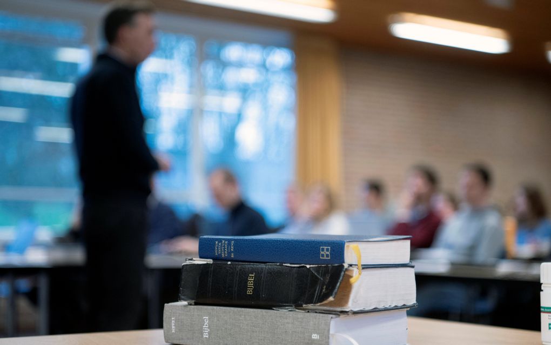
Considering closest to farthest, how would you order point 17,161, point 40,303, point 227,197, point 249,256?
point 249,256
point 40,303
point 227,197
point 17,161

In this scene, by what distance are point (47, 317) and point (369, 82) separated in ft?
20.4

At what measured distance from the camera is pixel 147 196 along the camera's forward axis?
223 centimetres

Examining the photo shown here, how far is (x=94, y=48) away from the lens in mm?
7195

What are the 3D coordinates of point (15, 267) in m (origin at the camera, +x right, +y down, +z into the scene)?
(-1.32, 0.48, 3.42)

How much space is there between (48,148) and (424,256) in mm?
4103

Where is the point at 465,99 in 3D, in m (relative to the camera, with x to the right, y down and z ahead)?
(2.80, -1.07, 9.91)

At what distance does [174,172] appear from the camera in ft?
25.0

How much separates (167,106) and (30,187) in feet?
5.75

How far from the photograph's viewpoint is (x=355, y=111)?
348 inches

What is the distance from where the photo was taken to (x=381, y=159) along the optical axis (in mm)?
9000

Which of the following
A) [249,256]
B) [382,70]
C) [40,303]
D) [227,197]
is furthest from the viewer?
[382,70]

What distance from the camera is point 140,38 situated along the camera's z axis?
2330mm

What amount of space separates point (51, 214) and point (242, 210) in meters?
3.19

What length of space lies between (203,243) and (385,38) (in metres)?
7.81

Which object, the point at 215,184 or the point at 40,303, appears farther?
the point at 215,184

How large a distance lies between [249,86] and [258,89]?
4.6 inches

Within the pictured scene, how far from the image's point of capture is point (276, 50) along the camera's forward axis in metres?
8.40

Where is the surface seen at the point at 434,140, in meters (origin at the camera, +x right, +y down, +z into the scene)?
(2.25, -0.46, 9.54)

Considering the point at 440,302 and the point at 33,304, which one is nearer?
the point at 440,302

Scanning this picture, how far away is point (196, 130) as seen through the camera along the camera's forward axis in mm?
7809

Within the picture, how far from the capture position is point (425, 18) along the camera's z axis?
7551 mm
